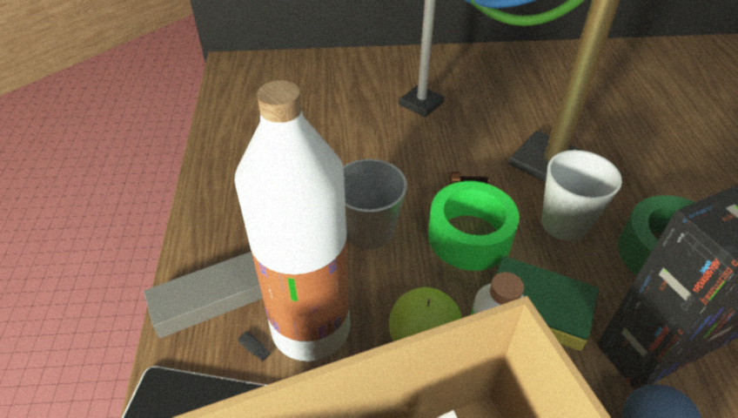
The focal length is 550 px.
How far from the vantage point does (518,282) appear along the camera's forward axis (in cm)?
52.9

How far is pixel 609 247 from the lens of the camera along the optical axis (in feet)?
2.293

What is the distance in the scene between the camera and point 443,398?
1.700ft

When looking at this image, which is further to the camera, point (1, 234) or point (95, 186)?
point (95, 186)

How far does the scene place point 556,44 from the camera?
1031 millimetres

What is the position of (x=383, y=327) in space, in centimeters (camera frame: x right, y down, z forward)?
(1.6, 13.3, 61.9)

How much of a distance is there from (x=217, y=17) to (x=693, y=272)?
830mm

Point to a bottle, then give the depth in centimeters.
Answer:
(296, 226), 43.5 centimeters

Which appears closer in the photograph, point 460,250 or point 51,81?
point 460,250

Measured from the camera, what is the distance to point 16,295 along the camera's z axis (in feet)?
5.533

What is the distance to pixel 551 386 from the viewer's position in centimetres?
43.4

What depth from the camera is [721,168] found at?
800 millimetres

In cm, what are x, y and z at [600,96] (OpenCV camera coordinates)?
(38.3, -18.7, 92.0)

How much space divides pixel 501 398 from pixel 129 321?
4.520ft

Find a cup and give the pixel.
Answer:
(580, 180)

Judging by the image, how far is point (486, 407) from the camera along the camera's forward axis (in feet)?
1.817

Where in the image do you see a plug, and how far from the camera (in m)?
(253, 346), 0.595 m

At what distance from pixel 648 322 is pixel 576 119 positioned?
0.308 metres

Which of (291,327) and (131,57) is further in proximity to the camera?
(131,57)

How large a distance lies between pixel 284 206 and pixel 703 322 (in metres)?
0.379
